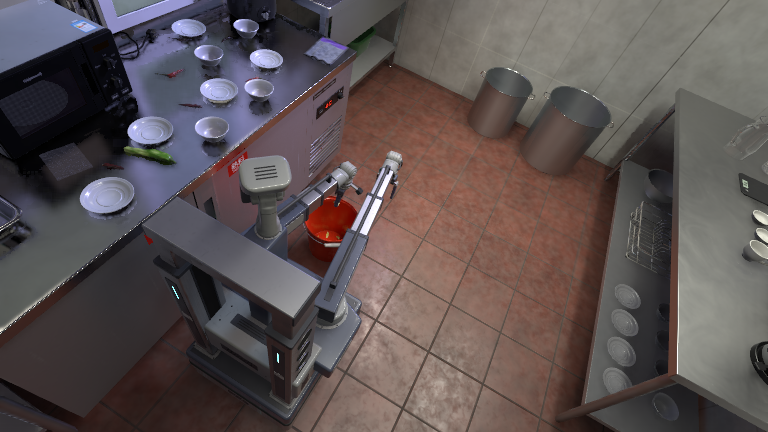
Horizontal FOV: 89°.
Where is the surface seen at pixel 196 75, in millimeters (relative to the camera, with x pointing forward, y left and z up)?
(1645, 781, 585)

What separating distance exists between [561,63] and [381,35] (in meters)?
1.455

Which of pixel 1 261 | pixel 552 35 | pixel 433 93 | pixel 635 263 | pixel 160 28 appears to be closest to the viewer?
pixel 1 261

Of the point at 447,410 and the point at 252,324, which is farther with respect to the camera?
the point at 447,410

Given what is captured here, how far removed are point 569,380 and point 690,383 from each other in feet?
2.730

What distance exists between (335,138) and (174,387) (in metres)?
1.489

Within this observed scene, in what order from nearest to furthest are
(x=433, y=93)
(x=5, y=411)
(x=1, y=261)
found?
(x=1, y=261), (x=5, y=411), (x=433, y=93)

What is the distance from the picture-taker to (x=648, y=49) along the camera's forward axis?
2529mm

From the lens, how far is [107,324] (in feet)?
4.281

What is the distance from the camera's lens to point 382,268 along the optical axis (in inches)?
86.35

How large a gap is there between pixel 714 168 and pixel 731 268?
0.664 metres

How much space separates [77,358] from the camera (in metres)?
1.255

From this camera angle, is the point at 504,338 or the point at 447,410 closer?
the point at 447,410

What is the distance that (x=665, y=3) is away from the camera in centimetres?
234.1

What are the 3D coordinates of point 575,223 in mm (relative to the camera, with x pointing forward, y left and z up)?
(2700, -1309, -51)

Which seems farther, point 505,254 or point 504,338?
point 505,254

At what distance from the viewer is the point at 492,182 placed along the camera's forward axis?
2.785 m

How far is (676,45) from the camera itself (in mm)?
2449

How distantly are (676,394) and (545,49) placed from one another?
2.249 m

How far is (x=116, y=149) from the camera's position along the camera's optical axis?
134.0cm

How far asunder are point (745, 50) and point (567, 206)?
4.296 ft

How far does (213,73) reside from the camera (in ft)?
5.490

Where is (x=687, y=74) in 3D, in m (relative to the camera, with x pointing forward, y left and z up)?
(2.520, -1.937, 0.903)
